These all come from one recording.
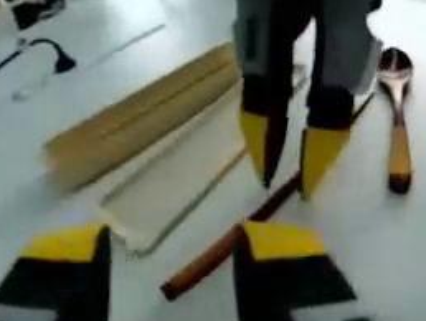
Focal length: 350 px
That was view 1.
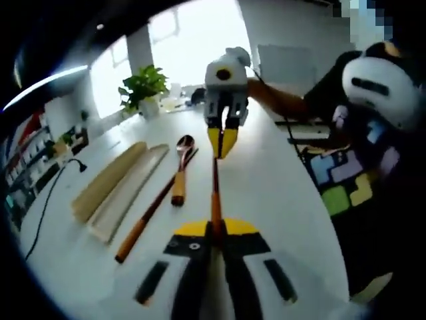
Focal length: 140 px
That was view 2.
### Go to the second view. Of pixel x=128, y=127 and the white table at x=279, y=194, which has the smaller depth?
The white table at x=279, y=194.

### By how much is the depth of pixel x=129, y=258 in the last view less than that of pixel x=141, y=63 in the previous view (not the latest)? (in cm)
34.9cm.

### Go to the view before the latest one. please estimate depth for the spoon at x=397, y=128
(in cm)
21.6cm.

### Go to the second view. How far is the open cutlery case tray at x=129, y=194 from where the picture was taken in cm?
17.7cm.

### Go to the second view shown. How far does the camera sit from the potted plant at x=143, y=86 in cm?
72.6cm.

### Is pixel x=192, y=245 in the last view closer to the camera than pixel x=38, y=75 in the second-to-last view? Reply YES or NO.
YES.

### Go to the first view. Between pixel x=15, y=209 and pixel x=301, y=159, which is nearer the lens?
Pixel x=301, y=159.

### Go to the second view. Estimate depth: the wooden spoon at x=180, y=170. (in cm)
19.7cm.

